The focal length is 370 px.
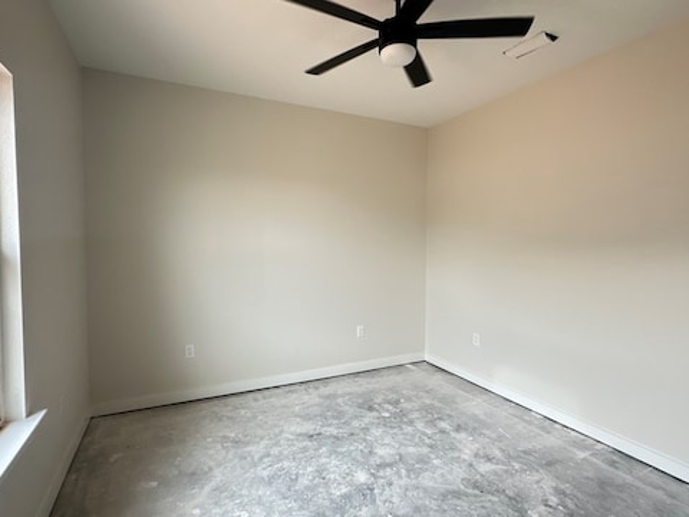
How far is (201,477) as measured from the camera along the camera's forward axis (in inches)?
84.4

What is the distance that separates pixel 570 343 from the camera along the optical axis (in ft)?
9.06

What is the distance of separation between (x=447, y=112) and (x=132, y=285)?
10.7 feet

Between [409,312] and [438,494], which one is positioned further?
[409,312]

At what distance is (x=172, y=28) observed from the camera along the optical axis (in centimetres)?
226

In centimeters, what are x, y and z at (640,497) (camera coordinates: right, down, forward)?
(161, 130, 200)

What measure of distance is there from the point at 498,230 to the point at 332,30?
7.07ft

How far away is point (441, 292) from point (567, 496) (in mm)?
2242

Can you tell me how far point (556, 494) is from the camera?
2014mm

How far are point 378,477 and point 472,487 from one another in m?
0.53

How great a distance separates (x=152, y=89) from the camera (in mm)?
2968

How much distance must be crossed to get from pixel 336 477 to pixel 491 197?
104 inches

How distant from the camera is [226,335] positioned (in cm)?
330

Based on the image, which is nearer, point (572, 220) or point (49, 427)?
point (49, 427)

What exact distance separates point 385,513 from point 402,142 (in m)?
3.40

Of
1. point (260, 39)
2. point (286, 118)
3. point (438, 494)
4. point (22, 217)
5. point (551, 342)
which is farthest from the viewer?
point (286, 118)

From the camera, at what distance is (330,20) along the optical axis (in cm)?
216

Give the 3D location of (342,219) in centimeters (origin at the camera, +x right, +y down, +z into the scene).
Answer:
(-2, -40, 376)

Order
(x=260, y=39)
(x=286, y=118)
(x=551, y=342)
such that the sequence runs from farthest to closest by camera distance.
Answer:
(x=286, y=118) → (x=551, y=342) → (x=260, y=39)

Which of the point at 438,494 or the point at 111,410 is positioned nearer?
the point at 438,494

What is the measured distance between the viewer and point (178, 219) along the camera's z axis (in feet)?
10.1

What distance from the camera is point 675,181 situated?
2.18 meters

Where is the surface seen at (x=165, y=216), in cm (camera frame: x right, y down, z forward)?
(-146, -35, 305)
